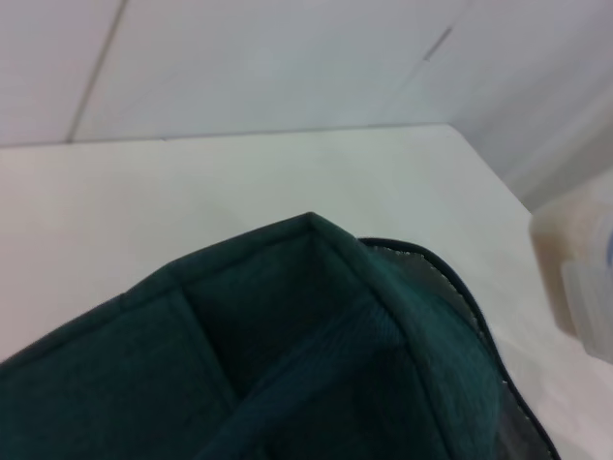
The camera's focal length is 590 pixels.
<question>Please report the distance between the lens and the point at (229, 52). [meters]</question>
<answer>It's 0.469 meters away.</answer>
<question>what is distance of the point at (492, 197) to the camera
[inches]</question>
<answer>32.0 inches, roughly.</answer>
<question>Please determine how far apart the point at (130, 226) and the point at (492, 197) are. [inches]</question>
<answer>roughly 21.3 inches</answer>
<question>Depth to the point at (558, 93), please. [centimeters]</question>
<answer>Approximately 107.3 centimeters.</answer>
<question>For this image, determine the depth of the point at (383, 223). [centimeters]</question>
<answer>Around 62.4 centimeters.</answer>
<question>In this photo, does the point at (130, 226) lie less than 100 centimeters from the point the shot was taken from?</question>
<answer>yes</answer>
